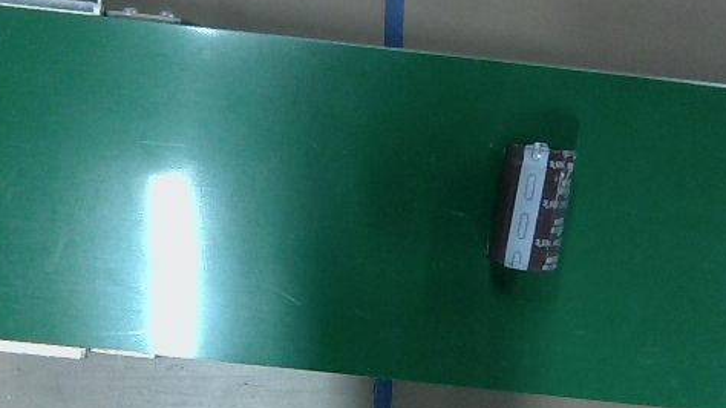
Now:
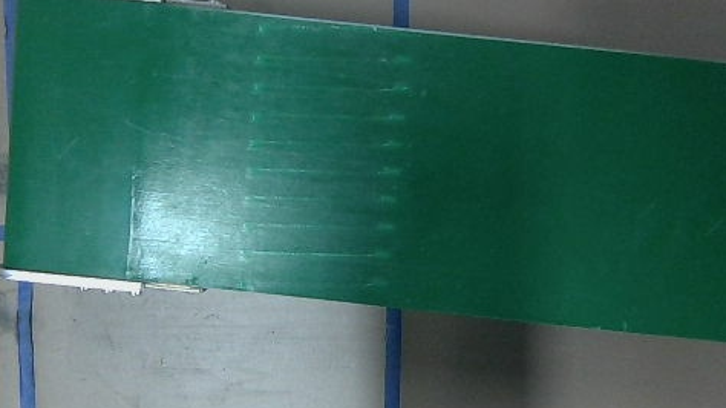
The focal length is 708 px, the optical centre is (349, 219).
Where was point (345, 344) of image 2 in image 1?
[327, 397]
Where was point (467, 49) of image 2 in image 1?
[472, 74]
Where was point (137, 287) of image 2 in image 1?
[80, 352]
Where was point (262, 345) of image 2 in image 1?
[233, 399]
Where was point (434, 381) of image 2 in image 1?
out of view
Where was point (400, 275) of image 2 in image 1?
[389, 340]
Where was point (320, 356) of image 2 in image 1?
out of view
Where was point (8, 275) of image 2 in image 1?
out of view
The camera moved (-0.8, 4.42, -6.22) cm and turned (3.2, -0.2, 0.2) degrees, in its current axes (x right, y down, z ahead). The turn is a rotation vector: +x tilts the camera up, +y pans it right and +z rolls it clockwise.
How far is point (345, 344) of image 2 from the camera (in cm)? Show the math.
Same point in image 1: (327, 397)
Lens distortion: small
With the camera's turn undone = (327, 397) rotated by (-3.2, 0.2, -0.2) degrees = (330, 440)
Disparity in y = 440 - 344 = 96 px
Pixels from centre = 440 - 219 = 221 px
Depth = (focal length · move down - pixels from centre · move ahead) / disparity = (708 · 4.42 - 221 · (-6.22)) / 96 = (3129.36 - (-1374.62)) / 96 = 4503.98 / 96 = 46.9 cm
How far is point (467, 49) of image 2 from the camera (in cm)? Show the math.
Same point in image 1: (472, 74)
Lens distortion: small
With the camera's turn undone = (472, 74) rotated by (-3.2, 0.2, -0.2) degrees = (473, 114)
Disparity in y = 114 - 49 = 65 px
Pixels from centre = 114 - 219 = -105 px
Depth = (focal length · move down - pixels from centre · move ahead) / disparity = (708 · 4.42 - (-105) · (-6.22)) / 65 = (3129.36 - 653.1) / 65 = 2476.26 / 65 = 38.1 cm
